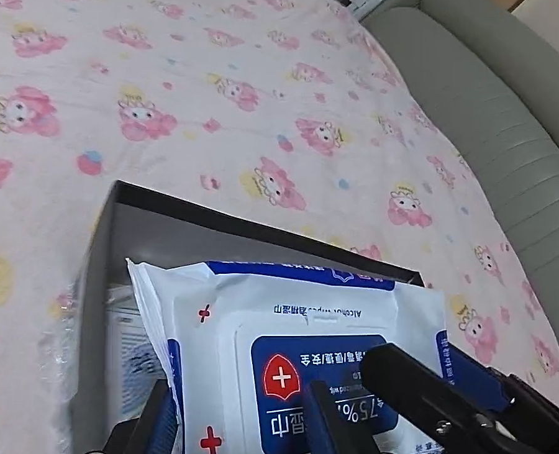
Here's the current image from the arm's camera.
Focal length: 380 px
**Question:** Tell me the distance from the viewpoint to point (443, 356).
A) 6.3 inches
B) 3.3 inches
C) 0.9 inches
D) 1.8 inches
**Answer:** A) 6.3 inches

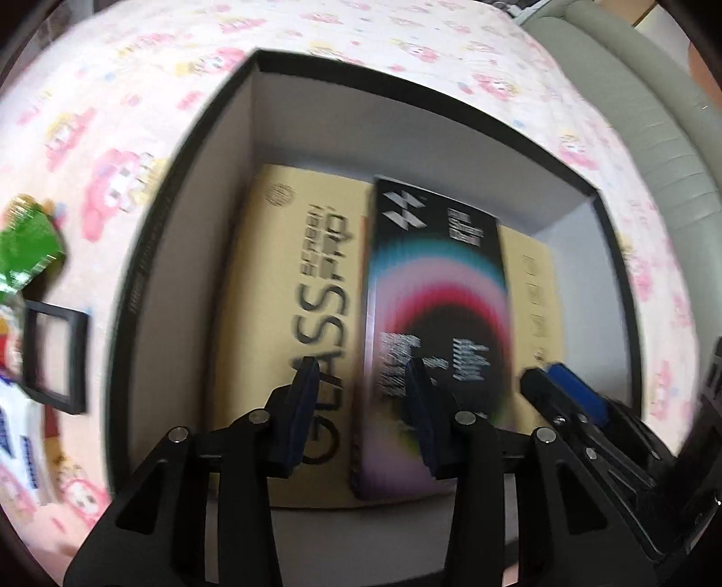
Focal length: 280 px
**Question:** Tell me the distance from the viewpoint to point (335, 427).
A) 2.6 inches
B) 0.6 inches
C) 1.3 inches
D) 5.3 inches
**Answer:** D) 5.3 inches

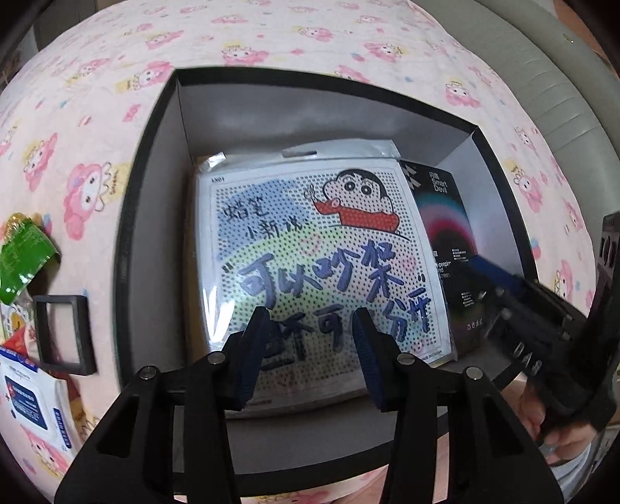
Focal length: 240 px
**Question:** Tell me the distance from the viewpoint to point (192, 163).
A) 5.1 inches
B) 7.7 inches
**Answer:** B) 7.7 inches

